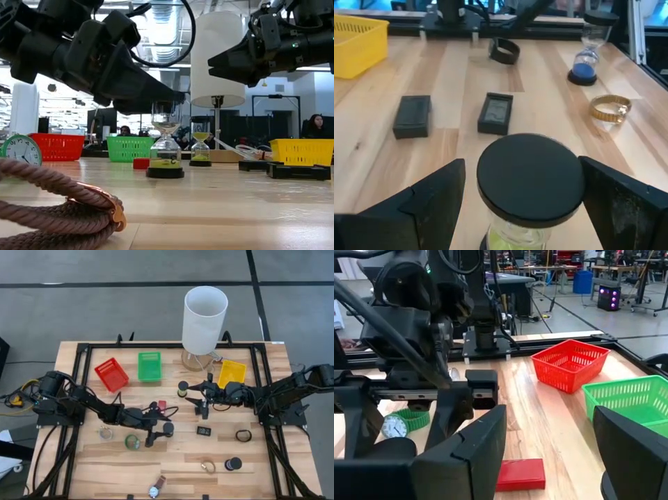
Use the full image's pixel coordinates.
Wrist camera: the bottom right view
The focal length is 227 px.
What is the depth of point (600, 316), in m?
4.27
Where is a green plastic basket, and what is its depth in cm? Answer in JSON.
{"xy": [647, 406], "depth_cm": 40.8}
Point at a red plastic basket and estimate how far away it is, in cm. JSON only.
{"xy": [571, 362], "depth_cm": 57.4}
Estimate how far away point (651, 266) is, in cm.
415.3
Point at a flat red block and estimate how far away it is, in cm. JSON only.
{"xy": [520, 473], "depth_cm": 27.2}
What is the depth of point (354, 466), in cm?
3.6
